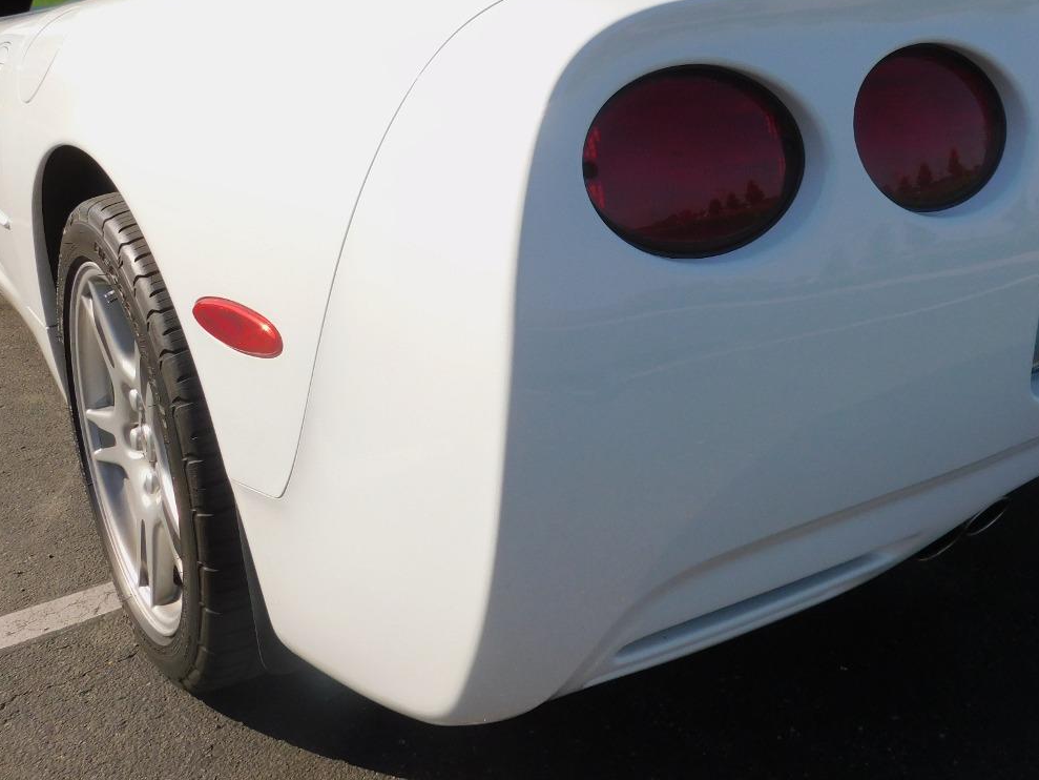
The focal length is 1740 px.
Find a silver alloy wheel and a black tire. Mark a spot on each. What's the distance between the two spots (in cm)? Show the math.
Silver alloy wheel: pixel (126, 453), depth ~ 232.9 cm
Black tire: pixel (189, 457), depth ~ 196.5 cm
Offset in the image plane ~ 18.1 cm
Depth offset = 232.9 - 196.5 = 36.4 cm
Total distance = sqrt(offset in the image plane**2 + depth offset**2) = sqrt(18.1**2 + 36.4**2) = 40.7 cm
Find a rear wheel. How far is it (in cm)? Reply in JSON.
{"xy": [150, 453], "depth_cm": 225.1}
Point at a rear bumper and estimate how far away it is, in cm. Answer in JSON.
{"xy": [651, 579], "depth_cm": 176.8}
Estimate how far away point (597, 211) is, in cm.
170.0
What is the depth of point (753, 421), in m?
1.759
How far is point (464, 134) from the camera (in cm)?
170.4
